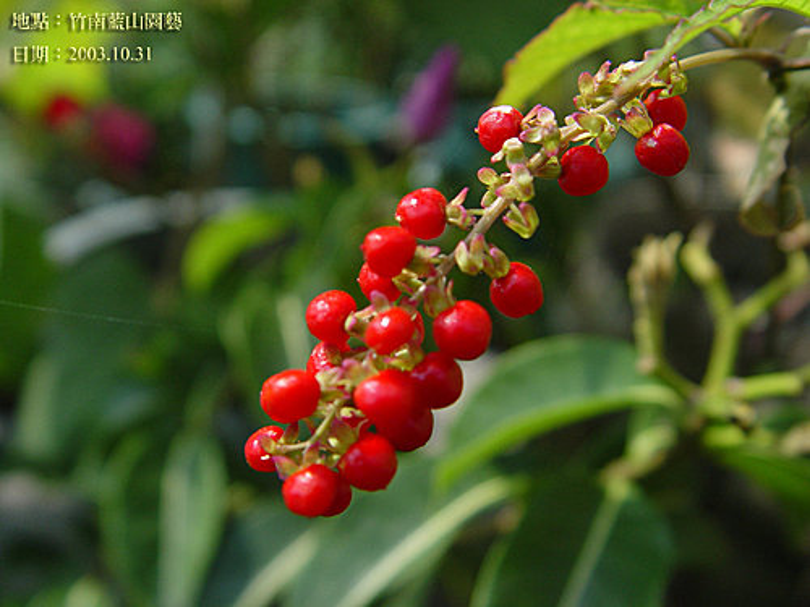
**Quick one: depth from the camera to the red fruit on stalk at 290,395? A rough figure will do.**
roughly 74 mm

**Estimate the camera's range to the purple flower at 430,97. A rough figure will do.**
roughly 231 mm

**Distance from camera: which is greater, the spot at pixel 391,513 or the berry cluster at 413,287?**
the spot at pixel 391,513

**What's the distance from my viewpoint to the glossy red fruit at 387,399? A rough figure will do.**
roughly 71 mm

